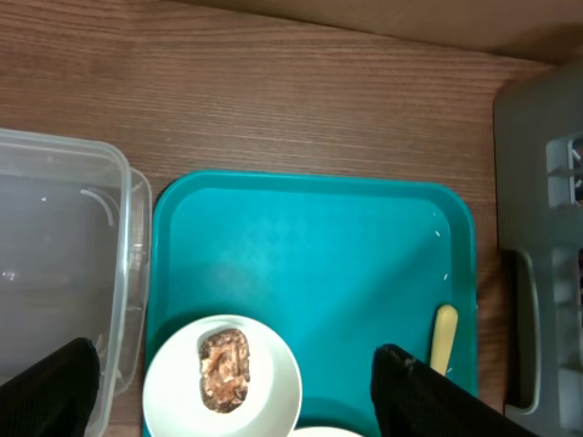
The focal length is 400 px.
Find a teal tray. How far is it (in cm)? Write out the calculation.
Position in the image: (334, 256)
Edge pixels: (149, 296), (476, 313)
Span in the image = sqrt((476 - 149)^2 + (313 - 296)^2) = 327 px
Physical span ≈ 30.3 cm
Distance from the camera = focal length * physical span / span in the image = 400 * 30.3 / 327 = 37.1 cm
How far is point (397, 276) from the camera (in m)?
0.373
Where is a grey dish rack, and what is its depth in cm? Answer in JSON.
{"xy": [560, 113], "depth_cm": 34.1}
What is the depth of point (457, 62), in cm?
40.3
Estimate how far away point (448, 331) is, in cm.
36.8
